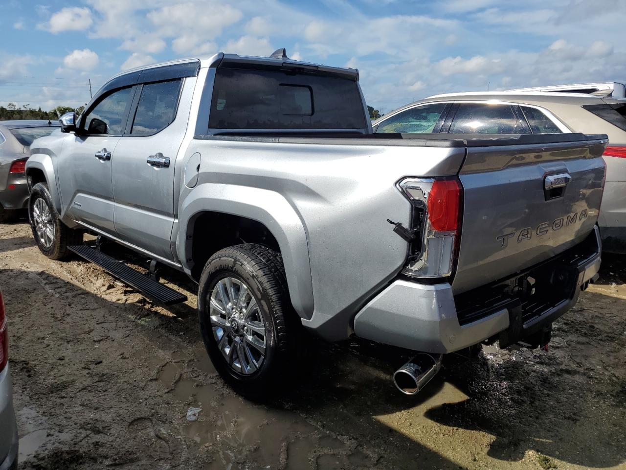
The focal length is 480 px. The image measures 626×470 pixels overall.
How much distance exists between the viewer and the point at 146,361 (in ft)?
11.0

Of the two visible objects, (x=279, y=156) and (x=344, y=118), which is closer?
(x=279, y=156)

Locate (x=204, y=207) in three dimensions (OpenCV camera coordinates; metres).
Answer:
(-0.65, -0.17, 2.89)

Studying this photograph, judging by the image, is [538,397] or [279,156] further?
[538,397]

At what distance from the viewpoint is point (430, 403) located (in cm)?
290

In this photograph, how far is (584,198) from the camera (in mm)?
2727

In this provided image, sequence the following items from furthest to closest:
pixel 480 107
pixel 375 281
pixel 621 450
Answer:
1. pixel 480 107
2. pixel 621 450
3. pixel 375 281

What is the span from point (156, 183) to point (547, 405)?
2.91 metres

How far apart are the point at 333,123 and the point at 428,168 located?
7.42ft

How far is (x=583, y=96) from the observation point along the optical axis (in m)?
4.84

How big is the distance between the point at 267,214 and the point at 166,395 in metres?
1.37

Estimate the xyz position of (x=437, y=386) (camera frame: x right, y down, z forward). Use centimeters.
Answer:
(81, 98, 309)

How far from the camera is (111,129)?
13.7 ft

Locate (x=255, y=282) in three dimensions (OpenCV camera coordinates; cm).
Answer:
(-31, 26, 260)

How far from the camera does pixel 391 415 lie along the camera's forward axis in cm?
277

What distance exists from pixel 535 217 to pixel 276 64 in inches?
85.6

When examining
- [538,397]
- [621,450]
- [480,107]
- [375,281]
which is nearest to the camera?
[375,281]

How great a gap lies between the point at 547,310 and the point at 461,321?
2.59 feet

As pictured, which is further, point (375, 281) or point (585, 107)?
point (585, 107)

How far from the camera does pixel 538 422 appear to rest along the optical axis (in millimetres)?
2711

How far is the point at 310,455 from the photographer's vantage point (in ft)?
7.99

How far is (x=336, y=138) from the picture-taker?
2.29m

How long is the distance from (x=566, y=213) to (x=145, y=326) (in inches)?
124
